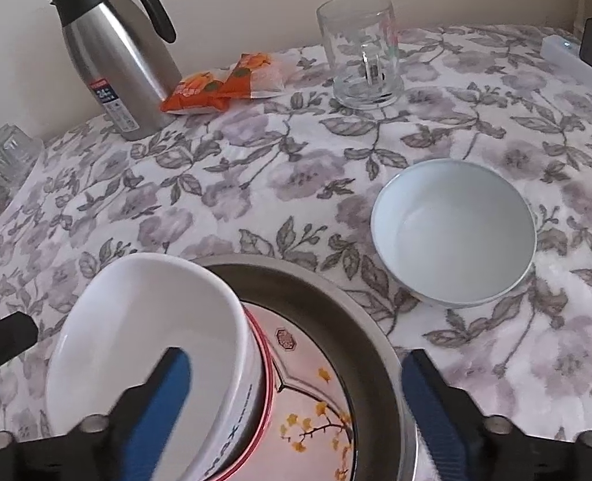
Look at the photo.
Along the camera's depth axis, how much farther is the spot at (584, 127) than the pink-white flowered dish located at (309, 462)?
4 inches.

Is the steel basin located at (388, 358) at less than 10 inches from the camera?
Yes.

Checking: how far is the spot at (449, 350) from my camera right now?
9 inches.

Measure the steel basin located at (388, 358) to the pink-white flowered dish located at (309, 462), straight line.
3 inches.

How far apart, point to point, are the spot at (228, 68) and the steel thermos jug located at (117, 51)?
7 inches.

